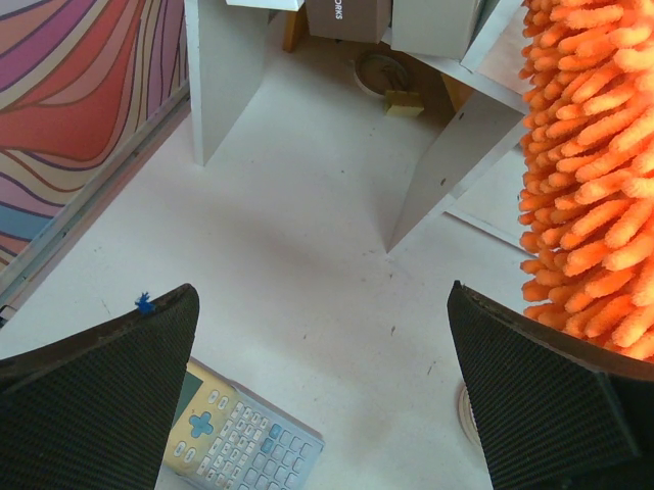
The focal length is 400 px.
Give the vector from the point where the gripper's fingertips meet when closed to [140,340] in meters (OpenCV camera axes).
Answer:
(-0.047, 0.007, -0.045)

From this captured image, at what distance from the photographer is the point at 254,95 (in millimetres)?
527

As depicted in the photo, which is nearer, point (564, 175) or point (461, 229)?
point (564, 175)

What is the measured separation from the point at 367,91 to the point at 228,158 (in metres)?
0.24

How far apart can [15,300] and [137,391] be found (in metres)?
0.35

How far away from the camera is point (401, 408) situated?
402 mm

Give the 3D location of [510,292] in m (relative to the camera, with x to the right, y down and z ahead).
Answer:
(0.227, 0.059, 0.496)

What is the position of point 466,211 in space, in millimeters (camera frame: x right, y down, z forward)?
(157, -37, 451)

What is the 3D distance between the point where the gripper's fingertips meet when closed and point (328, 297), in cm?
28.7

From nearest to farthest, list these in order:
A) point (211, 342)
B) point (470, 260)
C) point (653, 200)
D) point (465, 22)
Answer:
1. point (653, 200)
2. point (465, 22)
3. point (211, 342)
4. point (470, 260)

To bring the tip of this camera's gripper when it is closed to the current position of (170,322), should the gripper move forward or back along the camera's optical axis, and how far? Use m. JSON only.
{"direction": "back", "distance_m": 0.027}

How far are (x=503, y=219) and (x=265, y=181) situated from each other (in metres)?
0.28

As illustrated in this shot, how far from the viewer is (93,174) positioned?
474 mm

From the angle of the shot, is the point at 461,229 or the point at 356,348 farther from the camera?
the point at 461,229

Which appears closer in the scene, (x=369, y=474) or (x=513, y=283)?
(x=369, y=474)

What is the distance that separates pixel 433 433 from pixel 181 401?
24.5 cm

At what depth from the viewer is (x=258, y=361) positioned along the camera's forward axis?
38.8 cm

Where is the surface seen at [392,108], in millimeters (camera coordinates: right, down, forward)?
(93, -191, 563)

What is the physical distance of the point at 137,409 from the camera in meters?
0.10

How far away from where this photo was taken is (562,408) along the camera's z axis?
0.07m

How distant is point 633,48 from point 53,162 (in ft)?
1.54

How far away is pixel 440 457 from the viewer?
0.39 meters

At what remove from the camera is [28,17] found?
30.6 cm

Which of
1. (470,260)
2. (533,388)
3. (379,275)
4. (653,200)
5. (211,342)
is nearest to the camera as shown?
(533,388)

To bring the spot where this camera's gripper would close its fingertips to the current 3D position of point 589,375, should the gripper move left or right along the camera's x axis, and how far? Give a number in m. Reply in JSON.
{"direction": "right", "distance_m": 0.046}

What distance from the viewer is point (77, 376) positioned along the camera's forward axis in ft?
0.26

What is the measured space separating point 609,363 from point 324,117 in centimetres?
50.8
